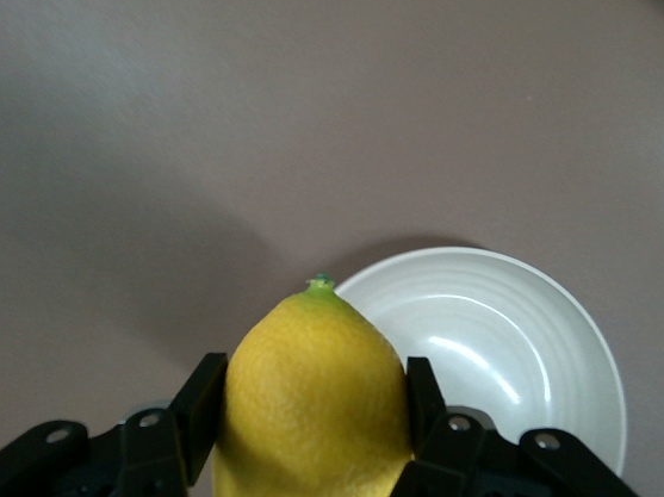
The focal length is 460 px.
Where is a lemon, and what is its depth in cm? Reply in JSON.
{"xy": [314, 422], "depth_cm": 12.4}
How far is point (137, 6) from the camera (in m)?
0.26
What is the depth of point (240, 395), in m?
0.13
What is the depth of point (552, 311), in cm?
26.1
